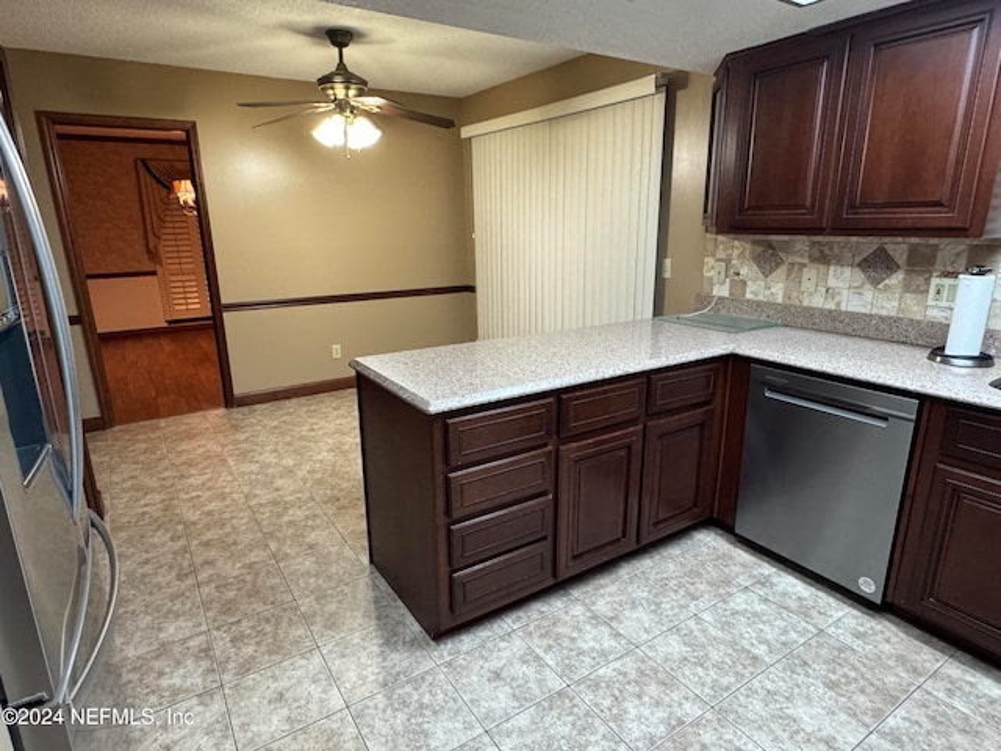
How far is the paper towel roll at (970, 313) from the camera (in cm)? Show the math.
Endpoints: (975, 271), (958, 357)
True span ≈ 30.3 cm
Apparent span = sqrt((975 - 958)^2 + (357 - 271)^2) = 88 px
Focal length ≈ 570 px
Distance = focal length * true span / apparent span = 570 * 30.3 / 88 = 196.3 cm
